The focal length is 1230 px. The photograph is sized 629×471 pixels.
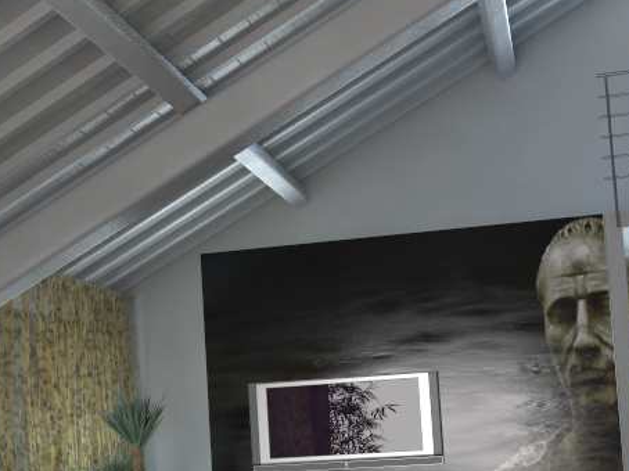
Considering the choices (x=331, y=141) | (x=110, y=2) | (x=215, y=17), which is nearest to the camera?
(x=110, y=2)

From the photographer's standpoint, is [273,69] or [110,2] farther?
[273,69]

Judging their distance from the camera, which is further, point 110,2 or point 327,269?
point 327,269

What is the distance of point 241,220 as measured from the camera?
1068cm

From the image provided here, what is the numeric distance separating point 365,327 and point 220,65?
2156 millimetres

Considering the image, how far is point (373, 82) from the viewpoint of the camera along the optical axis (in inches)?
377

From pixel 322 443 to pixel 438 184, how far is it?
282 cm

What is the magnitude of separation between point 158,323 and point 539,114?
3.67 m

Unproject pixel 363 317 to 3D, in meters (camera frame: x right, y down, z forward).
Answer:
(0.34, 0.58, 8.63)

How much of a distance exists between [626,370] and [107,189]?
11.8ft

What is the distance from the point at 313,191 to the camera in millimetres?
10588

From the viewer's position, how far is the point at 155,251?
10242mm

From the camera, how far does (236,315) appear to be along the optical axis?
8.82 m

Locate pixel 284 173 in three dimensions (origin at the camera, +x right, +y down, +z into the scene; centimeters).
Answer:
(-24, -48, 980)

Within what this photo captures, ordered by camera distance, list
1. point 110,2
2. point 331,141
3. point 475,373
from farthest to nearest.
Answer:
1. point 331,141
2. point 475,373
3. point 110,2

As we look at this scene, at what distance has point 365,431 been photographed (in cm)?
845

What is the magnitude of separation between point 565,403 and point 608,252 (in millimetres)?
1051

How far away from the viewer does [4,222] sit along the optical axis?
26.8ft

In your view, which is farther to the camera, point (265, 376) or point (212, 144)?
point (265, 376)

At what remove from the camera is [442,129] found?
10.4 meters

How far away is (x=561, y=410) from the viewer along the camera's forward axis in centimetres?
826

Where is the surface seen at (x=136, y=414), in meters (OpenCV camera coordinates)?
(-1.08, 1.09, 7.38)

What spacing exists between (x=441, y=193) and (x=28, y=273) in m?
4.05
